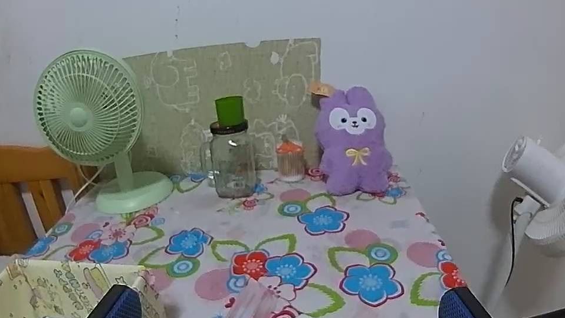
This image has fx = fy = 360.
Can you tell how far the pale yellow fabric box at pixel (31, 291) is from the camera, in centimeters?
35.3cm

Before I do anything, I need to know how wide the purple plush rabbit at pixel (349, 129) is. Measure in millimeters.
121mm

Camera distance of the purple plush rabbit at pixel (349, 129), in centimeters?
66.7cm

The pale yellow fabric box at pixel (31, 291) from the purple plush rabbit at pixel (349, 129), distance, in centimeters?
58.3cm

